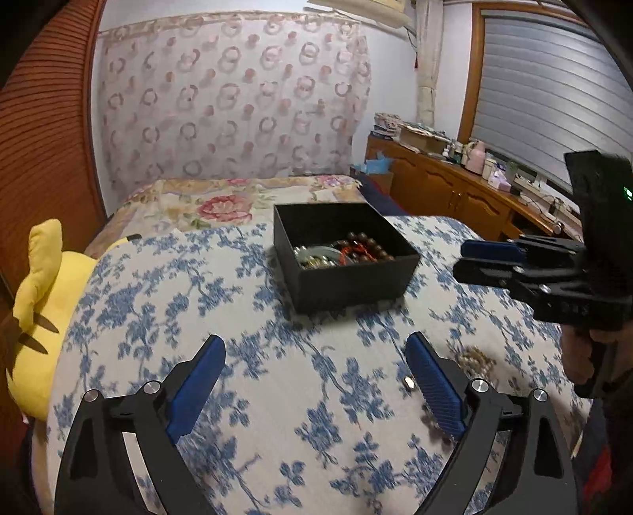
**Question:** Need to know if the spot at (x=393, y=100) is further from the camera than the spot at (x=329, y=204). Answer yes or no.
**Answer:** yes

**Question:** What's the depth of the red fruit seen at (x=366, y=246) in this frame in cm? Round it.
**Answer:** This photo doesn't show any red fruit.

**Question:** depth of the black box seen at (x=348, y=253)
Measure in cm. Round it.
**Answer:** 28 cm from the camera.

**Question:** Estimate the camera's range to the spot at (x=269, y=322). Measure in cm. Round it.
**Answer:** Looks like 22 cm.

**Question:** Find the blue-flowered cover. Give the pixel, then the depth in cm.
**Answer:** (x=276, y=396), 16 cm

